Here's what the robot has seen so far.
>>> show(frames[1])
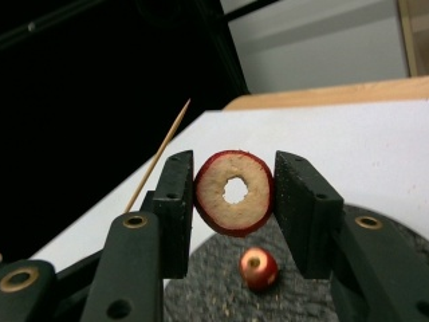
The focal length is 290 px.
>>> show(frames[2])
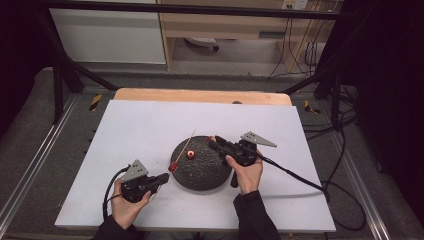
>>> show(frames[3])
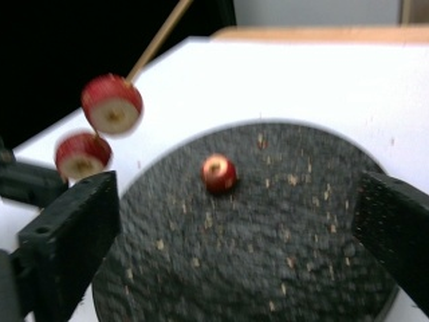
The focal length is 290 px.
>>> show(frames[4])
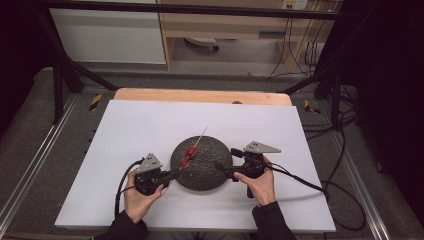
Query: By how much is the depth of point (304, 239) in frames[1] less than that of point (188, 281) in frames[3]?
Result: 110 mm
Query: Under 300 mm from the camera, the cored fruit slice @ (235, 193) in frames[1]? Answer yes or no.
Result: no
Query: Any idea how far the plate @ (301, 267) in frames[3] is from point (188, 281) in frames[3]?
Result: 72 mm
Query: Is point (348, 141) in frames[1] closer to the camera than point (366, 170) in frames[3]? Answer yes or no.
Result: no
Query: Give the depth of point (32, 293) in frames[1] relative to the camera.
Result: 52 mm
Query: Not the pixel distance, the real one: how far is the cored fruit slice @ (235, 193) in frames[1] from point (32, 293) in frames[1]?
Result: 308 mm
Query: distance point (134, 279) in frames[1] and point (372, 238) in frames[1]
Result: 50 mm
